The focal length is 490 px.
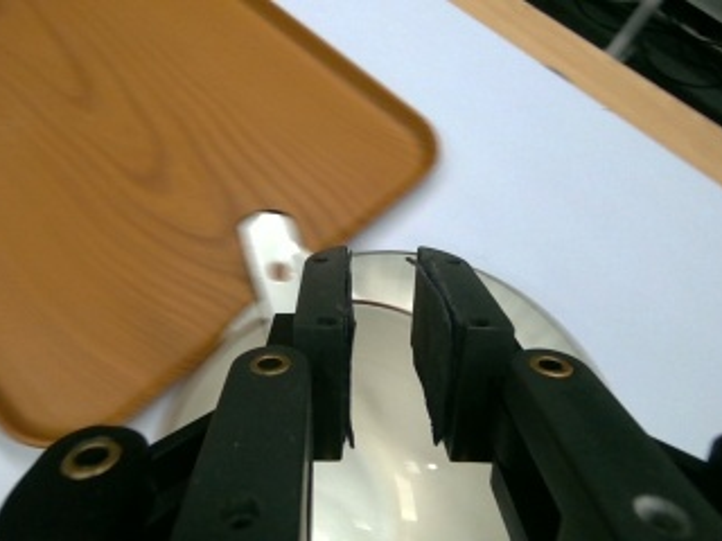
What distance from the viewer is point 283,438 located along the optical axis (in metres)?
0.057

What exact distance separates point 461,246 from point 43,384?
0.213 meters

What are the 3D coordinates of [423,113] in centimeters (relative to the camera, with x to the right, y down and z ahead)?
(4.0, -10.1, 31.9)

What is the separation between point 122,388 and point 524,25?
14.91 inches

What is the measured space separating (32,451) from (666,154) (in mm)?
404

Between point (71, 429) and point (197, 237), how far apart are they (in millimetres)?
103

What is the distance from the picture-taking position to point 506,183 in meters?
0.304

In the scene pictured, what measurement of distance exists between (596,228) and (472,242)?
3.25 inches

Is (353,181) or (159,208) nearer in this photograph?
(159,208)

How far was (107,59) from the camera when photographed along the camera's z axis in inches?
11.52

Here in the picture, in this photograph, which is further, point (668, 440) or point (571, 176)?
point (571, 176)

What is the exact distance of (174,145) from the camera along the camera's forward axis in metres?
0.270

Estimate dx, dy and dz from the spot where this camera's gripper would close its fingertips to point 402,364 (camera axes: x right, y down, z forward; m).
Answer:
(0.011, 0.028, 0.071)

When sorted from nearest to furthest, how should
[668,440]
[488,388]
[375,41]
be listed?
[488,388], [668,440], [375,41]

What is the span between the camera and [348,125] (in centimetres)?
30.0

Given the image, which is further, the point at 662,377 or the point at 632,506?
the point at 662,377

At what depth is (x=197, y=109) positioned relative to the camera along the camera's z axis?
286 mm

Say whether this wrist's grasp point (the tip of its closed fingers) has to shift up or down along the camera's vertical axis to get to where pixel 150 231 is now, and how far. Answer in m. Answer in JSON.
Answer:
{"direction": "up", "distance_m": 0.026}

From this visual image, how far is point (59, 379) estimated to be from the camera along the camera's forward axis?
20.2cm

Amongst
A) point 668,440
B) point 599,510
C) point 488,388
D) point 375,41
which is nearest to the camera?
point 599,510

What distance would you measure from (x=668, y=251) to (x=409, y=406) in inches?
8.28

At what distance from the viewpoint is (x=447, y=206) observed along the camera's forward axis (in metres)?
0.288

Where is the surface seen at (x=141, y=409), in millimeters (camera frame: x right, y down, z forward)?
(-92, 58, 200)

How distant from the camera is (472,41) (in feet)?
1.189

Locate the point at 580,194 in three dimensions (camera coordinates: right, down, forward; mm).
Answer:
(137, -47, 310)

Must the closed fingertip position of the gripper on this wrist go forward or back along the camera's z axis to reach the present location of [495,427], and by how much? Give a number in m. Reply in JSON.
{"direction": "back", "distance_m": 0.035}

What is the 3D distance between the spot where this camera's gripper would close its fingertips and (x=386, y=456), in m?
0.106
